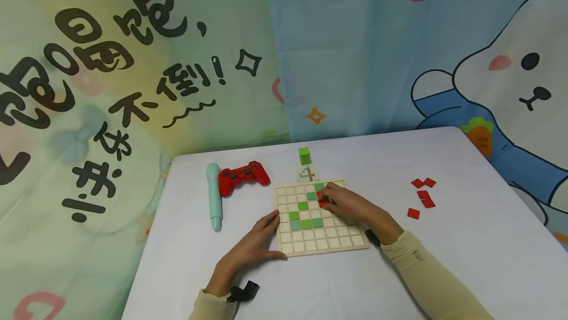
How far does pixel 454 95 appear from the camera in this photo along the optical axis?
639 millimetres

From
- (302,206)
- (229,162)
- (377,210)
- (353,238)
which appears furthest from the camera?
(229,162)

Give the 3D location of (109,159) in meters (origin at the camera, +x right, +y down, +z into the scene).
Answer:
(-0.393, -0.002, 0.515)

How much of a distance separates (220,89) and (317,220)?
19.17 inches

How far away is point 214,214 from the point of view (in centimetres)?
60.6

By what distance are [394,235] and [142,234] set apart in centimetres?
62.0

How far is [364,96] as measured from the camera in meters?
0.67

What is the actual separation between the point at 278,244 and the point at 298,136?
41.8cm

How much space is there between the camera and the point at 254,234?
20.64 inches

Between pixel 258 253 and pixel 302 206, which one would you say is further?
pixel 302 206

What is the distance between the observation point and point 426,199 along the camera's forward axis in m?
0.57

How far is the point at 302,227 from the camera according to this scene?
0.57 meters

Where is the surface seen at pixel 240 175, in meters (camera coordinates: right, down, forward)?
(-0.107, 0.050, 0.657)

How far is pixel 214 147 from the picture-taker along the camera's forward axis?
821 millimetres

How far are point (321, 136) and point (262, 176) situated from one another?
0.29 meters

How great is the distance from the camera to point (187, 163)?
0.74 metres

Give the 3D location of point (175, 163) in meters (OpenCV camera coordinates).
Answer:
(-0.348, 0.011, 0.757)

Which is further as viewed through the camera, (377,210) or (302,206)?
(302,206)

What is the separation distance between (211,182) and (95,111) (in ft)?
1.10

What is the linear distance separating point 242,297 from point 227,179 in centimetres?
33.1

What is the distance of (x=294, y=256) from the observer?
0.53 meters

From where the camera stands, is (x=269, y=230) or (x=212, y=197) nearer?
(x=269, y=230)

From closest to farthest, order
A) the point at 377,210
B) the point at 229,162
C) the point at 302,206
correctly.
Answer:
1. the point at 377,210
2. the point at 302,206
3. the point at 229,162
